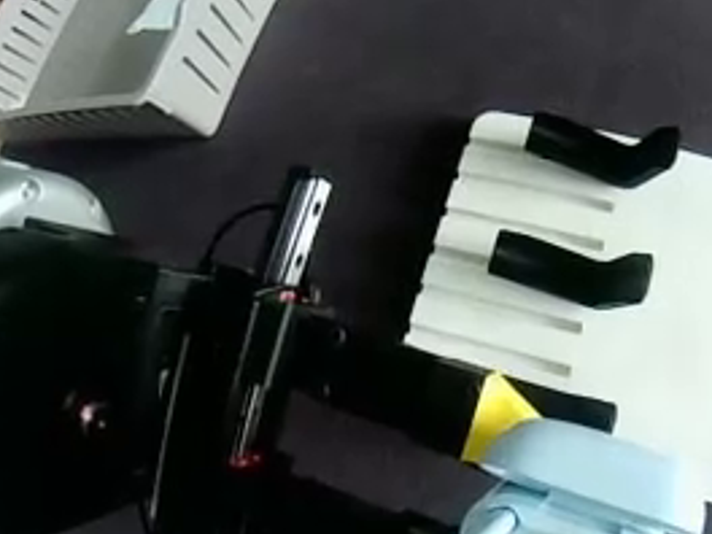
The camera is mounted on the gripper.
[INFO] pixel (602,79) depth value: 10.8 inches.
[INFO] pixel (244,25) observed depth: 14.5 inches.
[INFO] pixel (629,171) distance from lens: 9.0 inches.
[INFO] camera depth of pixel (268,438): 5.8 inches.
